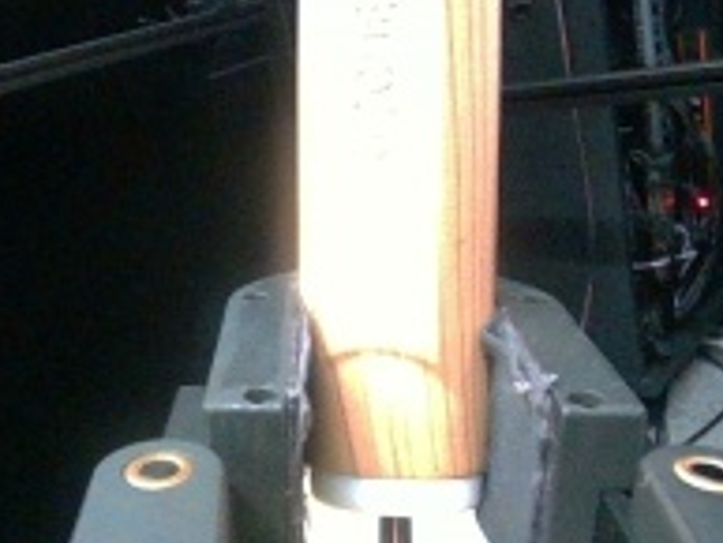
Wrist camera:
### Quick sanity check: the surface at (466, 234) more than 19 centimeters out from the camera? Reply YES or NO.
NO

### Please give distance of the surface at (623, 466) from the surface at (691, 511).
1.1 centimeters

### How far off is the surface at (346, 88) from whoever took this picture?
9.7 centimeters

